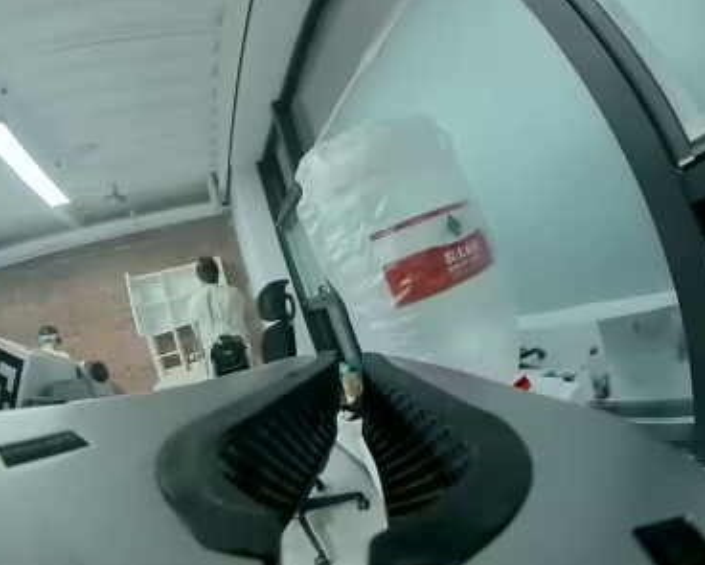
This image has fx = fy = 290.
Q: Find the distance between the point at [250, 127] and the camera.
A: 2.24 meters
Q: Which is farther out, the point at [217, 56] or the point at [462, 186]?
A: The point at [217, 56]
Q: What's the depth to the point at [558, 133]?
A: 0.58 meters
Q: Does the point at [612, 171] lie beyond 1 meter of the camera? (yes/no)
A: No
